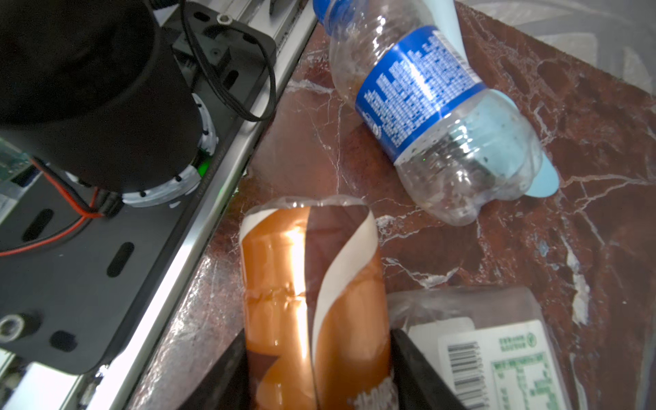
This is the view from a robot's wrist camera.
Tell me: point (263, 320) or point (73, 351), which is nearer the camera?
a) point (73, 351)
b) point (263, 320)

b

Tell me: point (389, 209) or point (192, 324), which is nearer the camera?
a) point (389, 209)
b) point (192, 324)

b

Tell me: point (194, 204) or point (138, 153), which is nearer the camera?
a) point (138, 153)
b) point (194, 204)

a

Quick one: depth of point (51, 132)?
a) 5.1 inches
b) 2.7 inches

b

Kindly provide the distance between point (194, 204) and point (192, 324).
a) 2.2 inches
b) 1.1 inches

a

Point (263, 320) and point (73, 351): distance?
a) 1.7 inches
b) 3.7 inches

b

